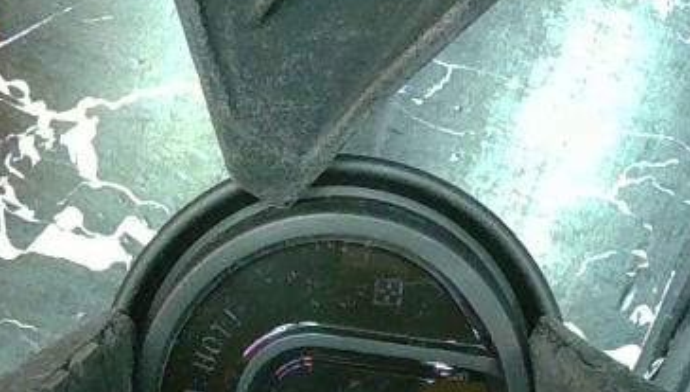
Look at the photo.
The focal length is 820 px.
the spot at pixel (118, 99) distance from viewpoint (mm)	258
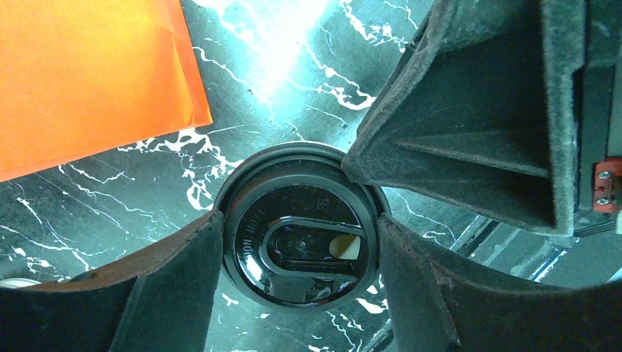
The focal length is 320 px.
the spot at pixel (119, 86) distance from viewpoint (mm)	126
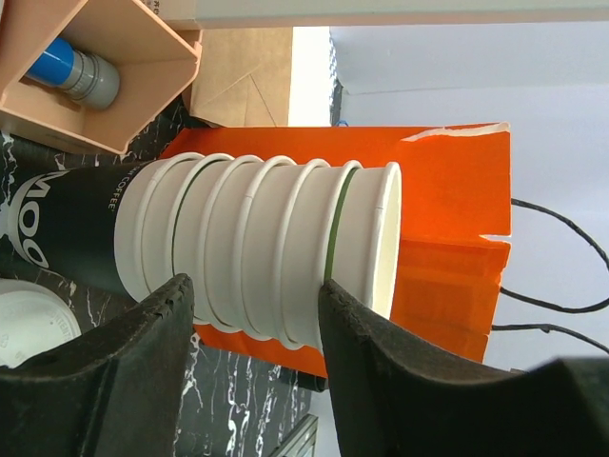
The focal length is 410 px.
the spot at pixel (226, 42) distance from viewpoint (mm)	371
